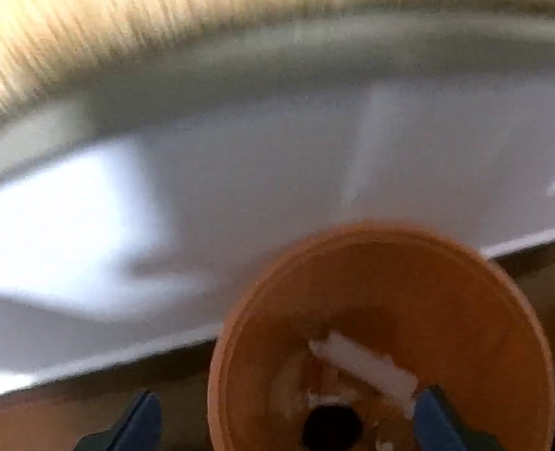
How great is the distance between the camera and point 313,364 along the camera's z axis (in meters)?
0.445

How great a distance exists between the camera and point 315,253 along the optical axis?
10.47 inches

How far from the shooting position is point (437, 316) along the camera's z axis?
33.5 cm

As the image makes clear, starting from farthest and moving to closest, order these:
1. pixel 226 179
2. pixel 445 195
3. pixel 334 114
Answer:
pixel 445 195 → pixel 226 179 → pixel 334 114

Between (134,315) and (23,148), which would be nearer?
(23,148)

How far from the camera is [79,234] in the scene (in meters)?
0.188

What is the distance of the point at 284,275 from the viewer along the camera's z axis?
26.0 centimetres

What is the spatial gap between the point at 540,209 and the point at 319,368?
30.3 cm

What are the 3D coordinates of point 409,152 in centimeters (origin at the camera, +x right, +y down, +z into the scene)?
(6.9, -4.1, 20.7)

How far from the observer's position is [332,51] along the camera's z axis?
0.344ft

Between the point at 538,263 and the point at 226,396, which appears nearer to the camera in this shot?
the point at 226,396

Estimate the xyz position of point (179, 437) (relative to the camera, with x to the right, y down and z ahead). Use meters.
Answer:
(-0.123, 0.255, 0.440)

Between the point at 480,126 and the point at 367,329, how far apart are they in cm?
29.1

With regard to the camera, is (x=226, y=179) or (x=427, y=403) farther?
(x=226, y=179)

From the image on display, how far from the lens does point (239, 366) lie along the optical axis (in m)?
0.271

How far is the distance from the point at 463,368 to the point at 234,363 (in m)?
0.215

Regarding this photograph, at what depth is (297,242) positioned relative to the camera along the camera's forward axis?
0.893 feet

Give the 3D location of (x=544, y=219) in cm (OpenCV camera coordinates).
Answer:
(30.1, -1.8, 39.0)

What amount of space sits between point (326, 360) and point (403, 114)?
1.105 ft

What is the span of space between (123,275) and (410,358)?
1.039 ft

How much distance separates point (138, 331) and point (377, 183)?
0.805ft

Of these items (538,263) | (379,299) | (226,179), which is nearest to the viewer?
(226,179)

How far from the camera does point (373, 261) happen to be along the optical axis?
302mm
